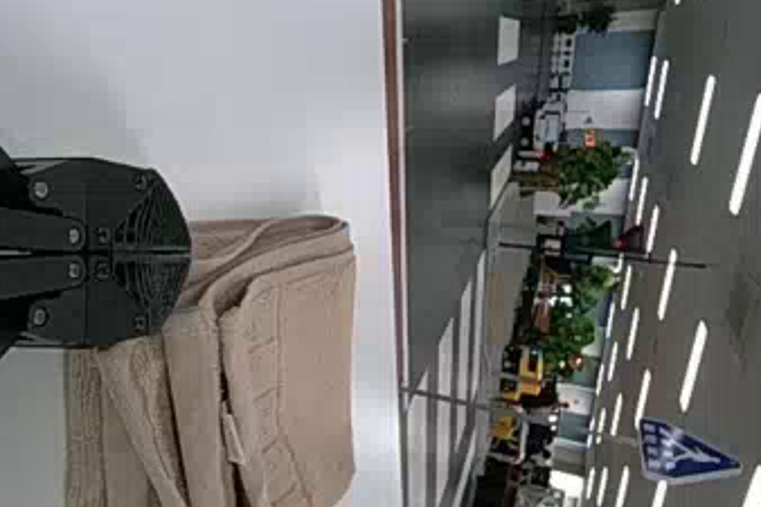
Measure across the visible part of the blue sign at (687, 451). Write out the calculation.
Real span ≈ 45.0 cm
Edge pixels: (640, 451), (721, 451)
Span in the image = 721 - 640 = 81 px
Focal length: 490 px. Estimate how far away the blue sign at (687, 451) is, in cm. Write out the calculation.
Depth = focal length · real span / span in the image = 490 · 45.0 / 81 = 272.2 cm
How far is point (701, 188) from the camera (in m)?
6.68
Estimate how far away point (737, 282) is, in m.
4.99
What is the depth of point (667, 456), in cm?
269.4
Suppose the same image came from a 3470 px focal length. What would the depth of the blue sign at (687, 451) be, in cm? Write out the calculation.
Depth = focal length · real span / span in the image = 3470 · 45.0 / 81 = 1927.8 cm
